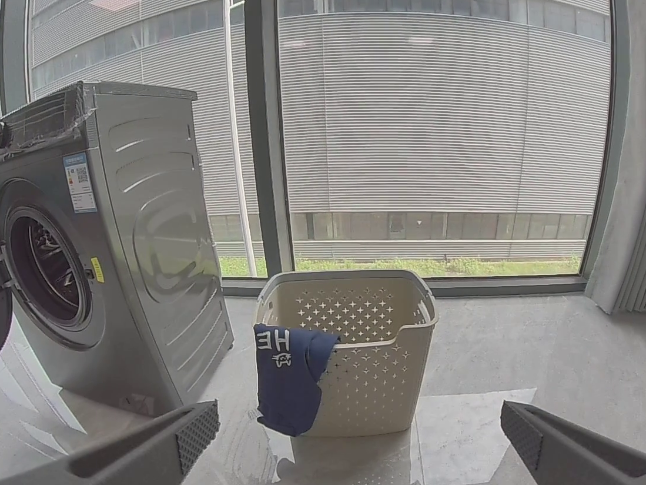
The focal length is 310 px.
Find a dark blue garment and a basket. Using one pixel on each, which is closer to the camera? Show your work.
Dark blue garment: pixel (294, 356), depth ~ 53.5 cm
Basket: pixel (384, 315), depth ~ 82.8 cm
Comparison: 53.5 < 82.8
Closer to the camera: dark blue garment
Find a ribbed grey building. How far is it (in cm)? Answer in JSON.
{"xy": [447, 14], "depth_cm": 93.0}
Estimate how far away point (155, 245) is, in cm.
62.7
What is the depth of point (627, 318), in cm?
104.9
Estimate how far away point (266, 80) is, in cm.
96.0
